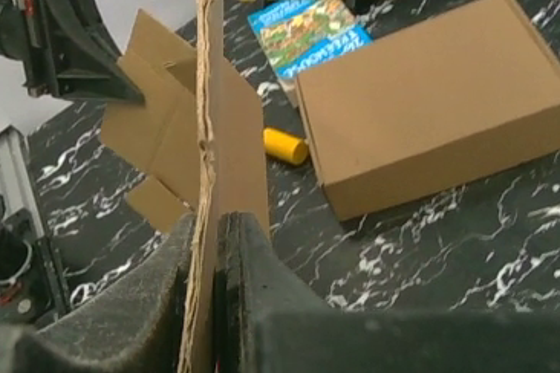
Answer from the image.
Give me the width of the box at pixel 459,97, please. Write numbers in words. twenty-six centimetres
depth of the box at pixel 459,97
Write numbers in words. sixty-one centimetres
